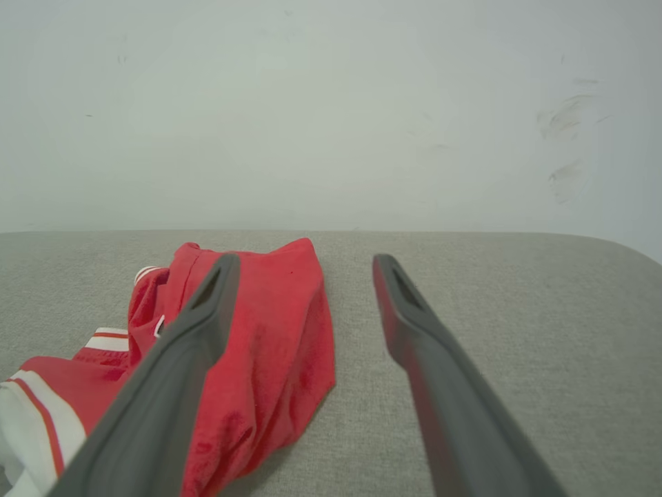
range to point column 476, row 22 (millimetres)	502
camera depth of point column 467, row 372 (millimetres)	70
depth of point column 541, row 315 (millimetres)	301
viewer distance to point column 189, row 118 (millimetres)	594
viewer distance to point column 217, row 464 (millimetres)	157
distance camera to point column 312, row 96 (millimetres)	564
